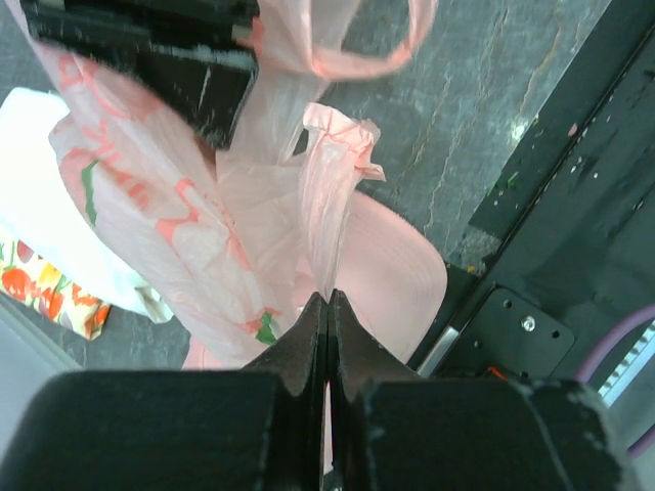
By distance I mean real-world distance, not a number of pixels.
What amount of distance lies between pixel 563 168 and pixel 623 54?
9.2 cm

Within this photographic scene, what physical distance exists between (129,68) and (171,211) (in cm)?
7.4

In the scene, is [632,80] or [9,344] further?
[9,344]

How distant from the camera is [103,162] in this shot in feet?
0.654

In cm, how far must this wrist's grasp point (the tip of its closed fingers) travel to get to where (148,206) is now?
10.5

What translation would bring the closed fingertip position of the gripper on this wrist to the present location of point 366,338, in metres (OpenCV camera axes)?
(0.010, 0.003, -0.053)

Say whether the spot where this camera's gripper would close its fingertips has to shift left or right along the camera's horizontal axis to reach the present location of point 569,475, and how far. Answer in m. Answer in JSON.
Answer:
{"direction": "right", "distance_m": 0.018}

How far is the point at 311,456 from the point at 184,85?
204 millimetres

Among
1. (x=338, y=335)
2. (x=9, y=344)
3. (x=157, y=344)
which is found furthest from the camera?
(x=9, y=344)

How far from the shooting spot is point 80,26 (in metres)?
0.172

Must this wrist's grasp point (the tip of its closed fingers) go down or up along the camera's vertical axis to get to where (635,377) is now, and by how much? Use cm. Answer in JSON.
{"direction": "down", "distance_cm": 7.9}

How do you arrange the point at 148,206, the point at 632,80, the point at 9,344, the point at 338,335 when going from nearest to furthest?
the point at 338,335 < the point at 148,206 < the point at 632,80 < the point at 9,344

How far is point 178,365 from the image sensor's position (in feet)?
1.366

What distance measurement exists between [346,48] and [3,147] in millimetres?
356

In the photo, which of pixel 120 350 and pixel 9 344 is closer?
pixel 120 350

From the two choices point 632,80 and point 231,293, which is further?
point 632,80

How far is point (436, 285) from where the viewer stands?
0.336 m

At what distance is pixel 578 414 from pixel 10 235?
554 mm

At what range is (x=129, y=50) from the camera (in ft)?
0.610

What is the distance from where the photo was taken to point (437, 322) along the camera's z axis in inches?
13.89

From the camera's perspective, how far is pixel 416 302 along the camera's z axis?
1.118 ft

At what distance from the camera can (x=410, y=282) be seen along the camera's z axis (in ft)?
1.081

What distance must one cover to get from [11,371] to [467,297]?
539mm

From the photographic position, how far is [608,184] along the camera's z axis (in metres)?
0.297

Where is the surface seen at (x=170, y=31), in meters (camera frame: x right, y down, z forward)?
(-0.078, -0.103, 0.189)

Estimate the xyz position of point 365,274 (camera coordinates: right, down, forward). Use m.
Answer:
(0.026, 0.023, 0.328)

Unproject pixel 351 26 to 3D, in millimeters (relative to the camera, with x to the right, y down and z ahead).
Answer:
(16, -194, 350)
